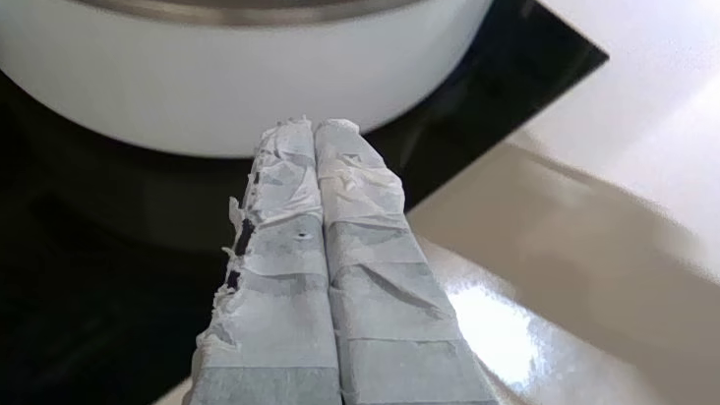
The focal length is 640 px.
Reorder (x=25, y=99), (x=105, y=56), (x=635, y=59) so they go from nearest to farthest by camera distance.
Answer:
(x=105, y=56) → (x=25, y=99) → (x=635, y=59)

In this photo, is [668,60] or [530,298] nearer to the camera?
[530,298]

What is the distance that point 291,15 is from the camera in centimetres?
23.7

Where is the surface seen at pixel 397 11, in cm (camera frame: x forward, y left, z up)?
(25.6, -1.4, 7.6)

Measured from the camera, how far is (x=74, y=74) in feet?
0.89

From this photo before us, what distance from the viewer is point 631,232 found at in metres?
0.35

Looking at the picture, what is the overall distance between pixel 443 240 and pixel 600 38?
185mm

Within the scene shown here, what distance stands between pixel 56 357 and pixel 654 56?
381mm

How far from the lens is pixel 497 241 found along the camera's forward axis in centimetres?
33.5

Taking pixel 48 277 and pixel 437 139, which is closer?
pixel 48 277

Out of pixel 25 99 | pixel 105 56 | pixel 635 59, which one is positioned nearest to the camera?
pixel 105 56

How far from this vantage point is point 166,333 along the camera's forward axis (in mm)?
285

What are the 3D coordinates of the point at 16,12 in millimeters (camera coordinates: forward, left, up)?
(249, 146, 81)

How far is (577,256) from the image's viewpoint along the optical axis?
0.34 m

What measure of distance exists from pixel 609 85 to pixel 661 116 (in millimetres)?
33

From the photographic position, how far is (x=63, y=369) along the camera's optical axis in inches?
10.55

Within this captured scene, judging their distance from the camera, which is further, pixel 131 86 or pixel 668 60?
pixel 668 60

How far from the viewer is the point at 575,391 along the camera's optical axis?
0.997 feet

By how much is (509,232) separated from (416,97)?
0.278ft

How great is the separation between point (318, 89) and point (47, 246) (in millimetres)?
151

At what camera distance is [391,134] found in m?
0.35

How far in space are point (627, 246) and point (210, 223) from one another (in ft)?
0.69

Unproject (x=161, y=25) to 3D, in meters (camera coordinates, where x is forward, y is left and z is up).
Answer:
(0.233, 0.076, 0.068)
